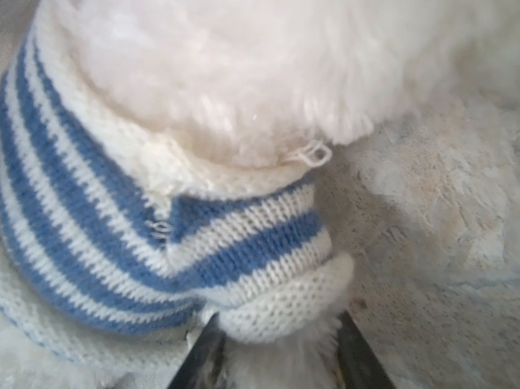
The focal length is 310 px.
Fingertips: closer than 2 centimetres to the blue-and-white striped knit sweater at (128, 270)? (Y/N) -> N
